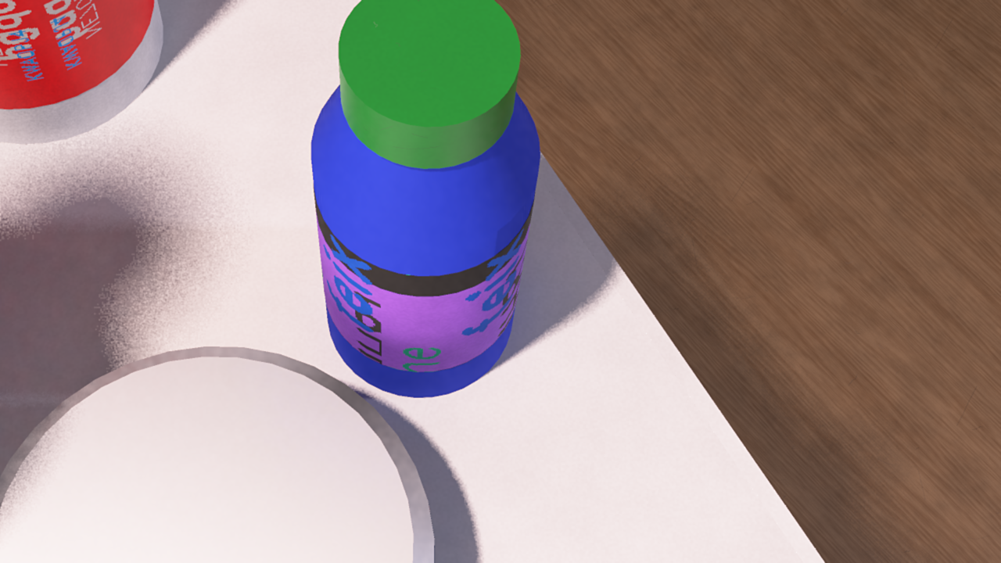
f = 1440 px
Tell me how far into the scene the bottle near (424, 192) sits, measured from the camera.
[A] 25 centimetres
[B] 54 centimetres
[C] 119 centimetres
[D] 261 centimetres
A
What's the distance from my viewpoint to point (775, 552)?
[A] 31 centimetres
[B] 65 centimetres
A
Find the distance between point (439, 488) and the camera.
[A] 31 centimetres
[B] 48 centimetres
A
Identify whichever of point (574, 422) and point (611, 242) lies farther from the camera.
[A] point (574, 422)
[B] point (611, 242)
B
what is distance of point (522, 30) to the camera
[A] 198 centimetres
[B] 132 centimetres
A
